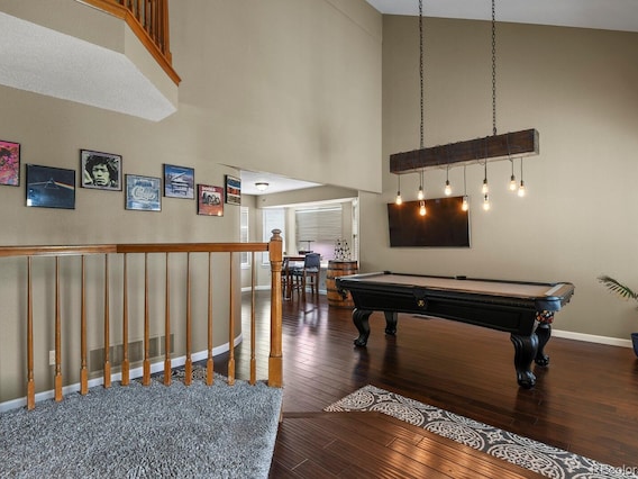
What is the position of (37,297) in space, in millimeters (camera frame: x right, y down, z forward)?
(-2166, 446, 2618)

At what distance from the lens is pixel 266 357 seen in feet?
12.5

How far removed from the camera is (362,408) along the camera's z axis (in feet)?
8.69

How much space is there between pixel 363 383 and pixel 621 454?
169cm

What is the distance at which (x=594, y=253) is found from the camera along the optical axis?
4.55m

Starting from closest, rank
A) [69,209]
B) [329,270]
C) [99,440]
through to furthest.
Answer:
[99,440], [69,209], [329,270]

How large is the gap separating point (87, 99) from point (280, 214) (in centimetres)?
623

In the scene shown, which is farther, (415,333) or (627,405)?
(415,333)

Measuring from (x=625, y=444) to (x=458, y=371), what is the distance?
52.2 inches

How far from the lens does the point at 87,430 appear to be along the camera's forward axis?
178cm

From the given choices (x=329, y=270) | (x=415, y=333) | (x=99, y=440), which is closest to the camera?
(x=99, y=440)

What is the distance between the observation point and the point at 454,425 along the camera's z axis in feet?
7.95

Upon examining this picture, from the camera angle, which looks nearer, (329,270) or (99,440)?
(99,440)

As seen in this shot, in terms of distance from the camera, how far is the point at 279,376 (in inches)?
92.2

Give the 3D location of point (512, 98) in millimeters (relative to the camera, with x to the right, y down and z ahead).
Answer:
(2725, -1988, 5095)

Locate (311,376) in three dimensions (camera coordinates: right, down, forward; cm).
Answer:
(-7, 127, 327)

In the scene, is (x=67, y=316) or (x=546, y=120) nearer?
(x=67, y=316)

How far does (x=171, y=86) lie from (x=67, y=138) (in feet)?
3.04

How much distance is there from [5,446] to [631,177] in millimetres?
6096

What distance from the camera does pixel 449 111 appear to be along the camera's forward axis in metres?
5.70

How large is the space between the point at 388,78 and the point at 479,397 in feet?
18.2

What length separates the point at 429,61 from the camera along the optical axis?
5.92 m

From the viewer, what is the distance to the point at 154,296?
3344mm
